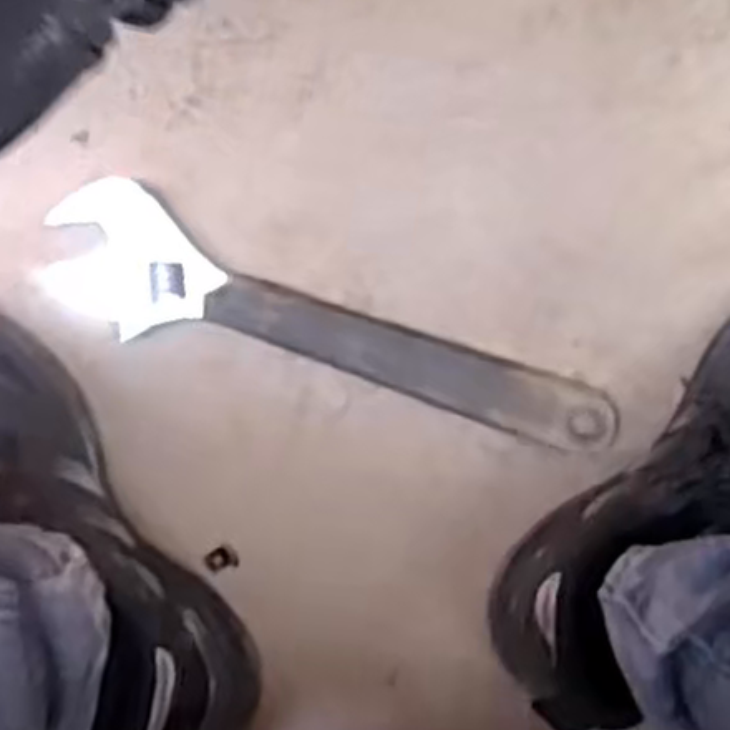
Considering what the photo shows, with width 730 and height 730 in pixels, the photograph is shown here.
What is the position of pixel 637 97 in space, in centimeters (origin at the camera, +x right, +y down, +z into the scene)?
(13.5, -13.3, 60.8)

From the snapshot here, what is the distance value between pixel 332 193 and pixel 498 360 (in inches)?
4.65

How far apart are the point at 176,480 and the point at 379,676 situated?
0.14m

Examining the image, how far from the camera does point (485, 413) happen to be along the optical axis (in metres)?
0.62

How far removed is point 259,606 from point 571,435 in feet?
0.60

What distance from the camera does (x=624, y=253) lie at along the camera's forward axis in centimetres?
61.6

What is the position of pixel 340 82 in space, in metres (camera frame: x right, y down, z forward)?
(-0.012, -0.143, 0.617)

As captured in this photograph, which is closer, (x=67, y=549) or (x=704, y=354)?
(x=67, y=549)

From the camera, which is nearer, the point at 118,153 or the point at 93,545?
the point at 93,545

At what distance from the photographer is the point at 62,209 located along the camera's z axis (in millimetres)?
632

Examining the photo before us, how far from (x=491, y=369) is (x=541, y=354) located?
0.085 ft

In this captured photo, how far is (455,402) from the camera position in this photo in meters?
0.62

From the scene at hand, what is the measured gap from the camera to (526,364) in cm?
62.0

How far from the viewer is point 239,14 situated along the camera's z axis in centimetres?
62.1

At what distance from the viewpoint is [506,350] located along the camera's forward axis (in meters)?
0.62

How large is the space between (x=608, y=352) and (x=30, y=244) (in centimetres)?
30.1

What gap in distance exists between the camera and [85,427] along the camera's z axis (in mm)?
635

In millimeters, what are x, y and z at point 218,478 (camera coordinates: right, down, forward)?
(-76, 58, 648)

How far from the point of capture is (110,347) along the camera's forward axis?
63.7 cm

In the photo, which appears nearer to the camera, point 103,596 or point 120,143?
point 103,596

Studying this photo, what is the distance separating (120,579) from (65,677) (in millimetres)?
52
